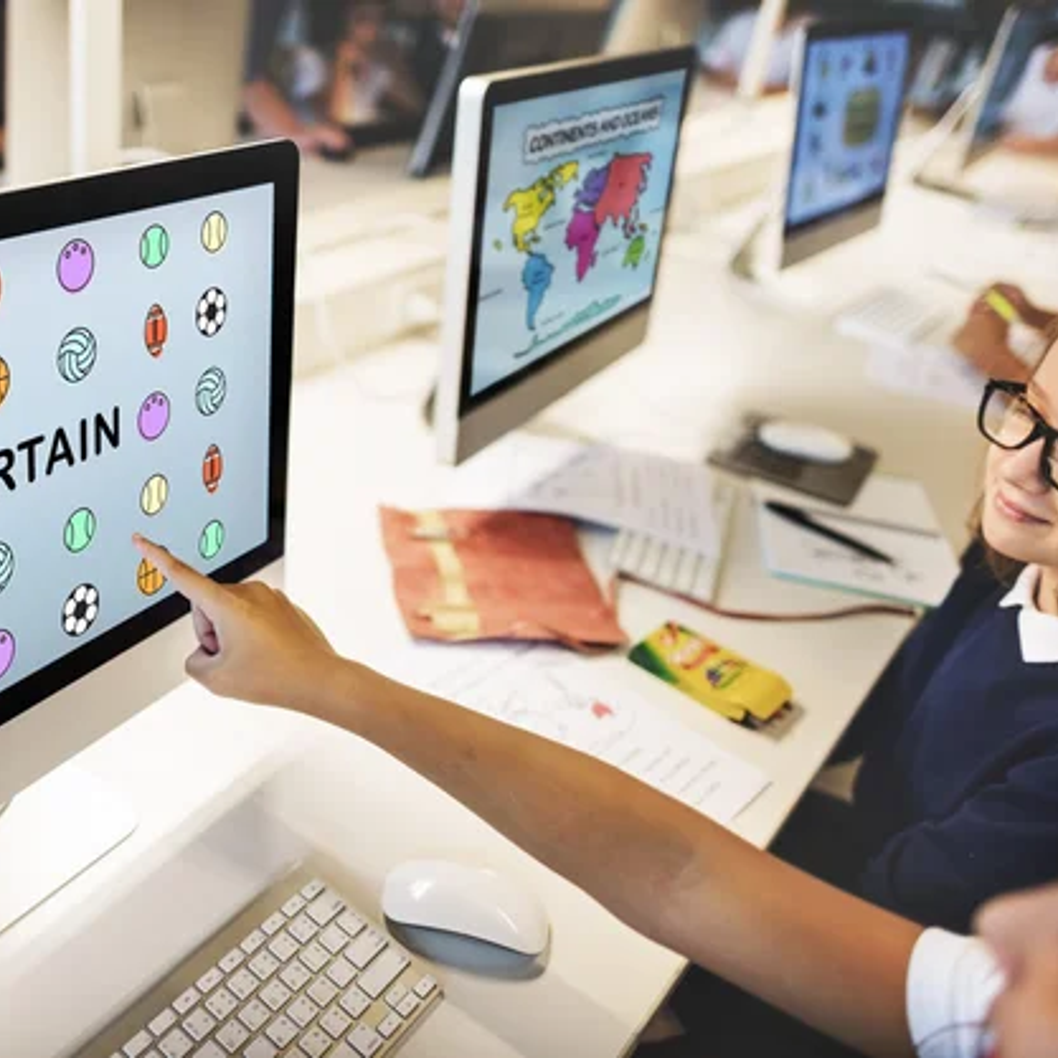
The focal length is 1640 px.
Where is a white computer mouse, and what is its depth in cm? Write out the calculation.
Pixel: (465, 904)
Edges: (386, 881), (549, 929)
Span in pixels = √((549 - 386)² + (929 - 881)²) = 170 px
Actual span ≈ 11.0 cm
Distance = focal length × actual span / span in pixels = 1640 × 11.0 / 170 = 106.1 cm
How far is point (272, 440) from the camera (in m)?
1.102
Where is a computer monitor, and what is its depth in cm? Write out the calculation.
Pixel: (551, 232)
Edges: (460, 460), (617, 59)
Span in pixels = √((617 - 460)² + (460 - 59)²) = 431 px
Actual span ≈ 37.0 cm
Distance = focal length × actual span / span in pixels = 1640 × 37.0 / 431 = 140.8 cm
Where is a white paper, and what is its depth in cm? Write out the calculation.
Pixel: (592, 719)
Edges: (419, 648), (759, 792)
Span in pixels = √((759 - 419)² + (792 - 648)²) = 369 px
Actual span ≈ 28.4 cm
Distance = focal length × actual span / span in pixels = 1640 × 28.4 / 369 = 126.2 cm
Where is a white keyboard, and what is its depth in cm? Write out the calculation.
Pixel: (896, 318)
Edges: (835, 318), (957, 320)
Span in pixels = √((957 - 835)² + (320 - 318)²) = 122 px
Actual span ≈ 16.2 cm
Distance = focal length × actual span / span in pixels = 1640 × 16.2 / 122 = 217.8 cm
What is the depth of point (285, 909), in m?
1.054
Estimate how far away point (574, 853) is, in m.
1.012
